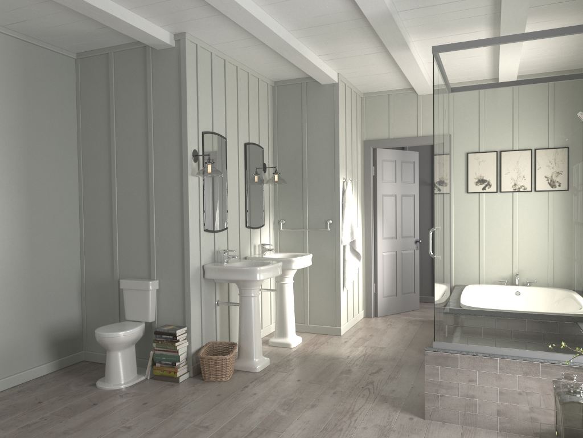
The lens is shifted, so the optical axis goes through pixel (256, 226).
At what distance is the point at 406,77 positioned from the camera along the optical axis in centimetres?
552

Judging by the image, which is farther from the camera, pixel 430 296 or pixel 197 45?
pixel 430 296

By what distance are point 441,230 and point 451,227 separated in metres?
0.06

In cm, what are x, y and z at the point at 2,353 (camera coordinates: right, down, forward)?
(-195, 97, 386)

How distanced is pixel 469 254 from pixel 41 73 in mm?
3595

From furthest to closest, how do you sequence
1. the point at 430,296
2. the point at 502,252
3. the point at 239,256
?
the point at 430,296, the point at 239,256, the point at 502,252

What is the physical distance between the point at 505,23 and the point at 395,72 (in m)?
1.66

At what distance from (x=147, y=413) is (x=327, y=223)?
9.31 feet

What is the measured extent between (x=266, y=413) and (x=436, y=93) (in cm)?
234

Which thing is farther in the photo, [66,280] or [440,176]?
[66,280]

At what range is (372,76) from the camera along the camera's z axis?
546 cm

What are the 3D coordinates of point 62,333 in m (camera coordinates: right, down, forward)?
(-1.69, 0.93, 4.39)

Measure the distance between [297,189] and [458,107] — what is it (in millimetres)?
2589

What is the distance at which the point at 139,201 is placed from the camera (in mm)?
4287

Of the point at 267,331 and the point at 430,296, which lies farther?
the point at 430,296

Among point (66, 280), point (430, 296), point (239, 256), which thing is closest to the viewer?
point (66, 280)

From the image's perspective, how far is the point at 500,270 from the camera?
3.04m

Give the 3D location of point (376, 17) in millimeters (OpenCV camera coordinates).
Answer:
(845, -1461, 3525)

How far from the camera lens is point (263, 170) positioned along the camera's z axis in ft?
17.6

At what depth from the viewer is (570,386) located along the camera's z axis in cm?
278

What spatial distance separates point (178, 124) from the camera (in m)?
4.09

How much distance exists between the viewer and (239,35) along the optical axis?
4.11 metres

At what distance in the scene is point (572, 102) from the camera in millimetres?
2850
